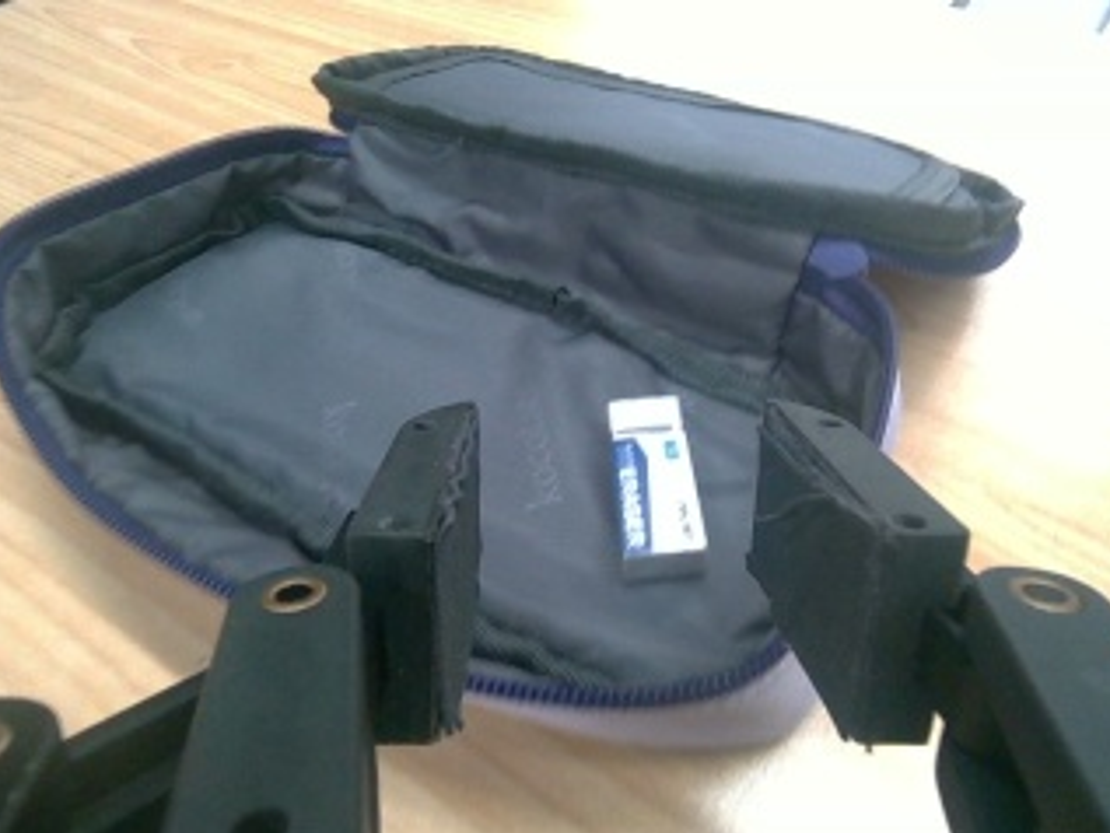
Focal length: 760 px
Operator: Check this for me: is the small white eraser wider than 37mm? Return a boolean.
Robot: false
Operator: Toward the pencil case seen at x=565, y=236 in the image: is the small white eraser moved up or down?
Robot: up
